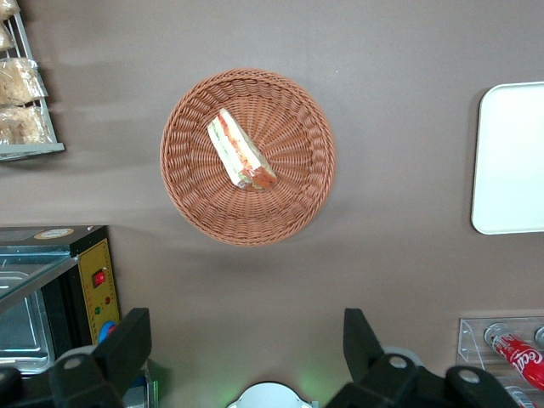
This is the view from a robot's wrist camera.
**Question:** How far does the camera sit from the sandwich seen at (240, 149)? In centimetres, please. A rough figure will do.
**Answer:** 50 cm.

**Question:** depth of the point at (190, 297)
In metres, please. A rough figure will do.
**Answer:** 0.67 m.

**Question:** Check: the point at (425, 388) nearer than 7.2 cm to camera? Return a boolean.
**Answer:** False

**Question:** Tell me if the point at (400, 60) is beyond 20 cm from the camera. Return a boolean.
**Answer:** True

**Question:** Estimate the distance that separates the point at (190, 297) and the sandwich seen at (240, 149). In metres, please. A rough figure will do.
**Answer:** 0.34 m.

